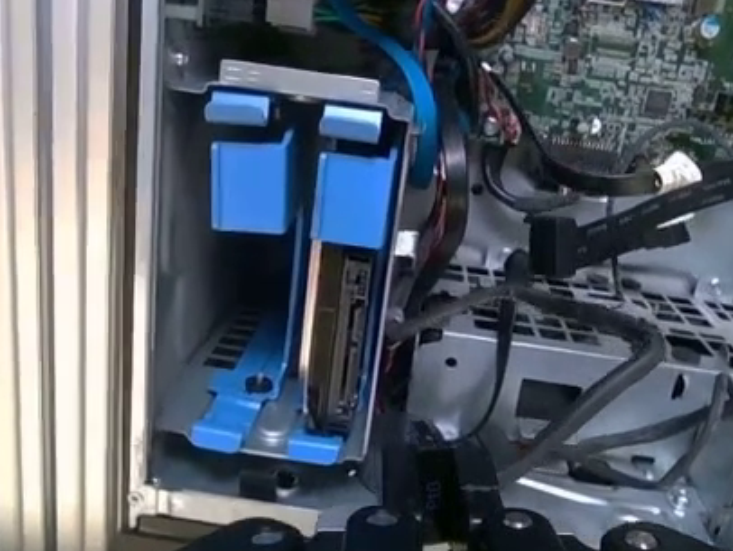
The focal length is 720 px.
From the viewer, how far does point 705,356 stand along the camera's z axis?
11.15 inches

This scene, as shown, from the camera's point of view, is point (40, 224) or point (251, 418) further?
point (40, 224)

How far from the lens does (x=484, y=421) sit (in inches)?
10.85

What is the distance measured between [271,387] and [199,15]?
0.425ft

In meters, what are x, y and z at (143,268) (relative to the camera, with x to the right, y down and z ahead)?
(-0.063, -0.002, 0.202)

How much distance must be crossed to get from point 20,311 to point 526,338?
0.923ft

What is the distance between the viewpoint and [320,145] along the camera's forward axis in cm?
20.0

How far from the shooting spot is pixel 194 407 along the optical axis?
0.25 m

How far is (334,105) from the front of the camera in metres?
0.20

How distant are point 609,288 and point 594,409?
0.09 m

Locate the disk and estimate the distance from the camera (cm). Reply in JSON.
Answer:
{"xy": [338, 335], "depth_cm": 22.3}

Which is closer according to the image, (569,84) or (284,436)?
(284,436)

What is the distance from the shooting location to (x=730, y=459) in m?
0.25

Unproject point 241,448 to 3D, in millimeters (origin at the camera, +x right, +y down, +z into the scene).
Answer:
(-40, 55, 229)

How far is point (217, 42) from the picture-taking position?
0.22 metres

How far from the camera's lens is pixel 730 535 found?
9.26 inches

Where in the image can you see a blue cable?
(423, 102)

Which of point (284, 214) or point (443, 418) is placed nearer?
point (284, 214)

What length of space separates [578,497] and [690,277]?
14.8cm
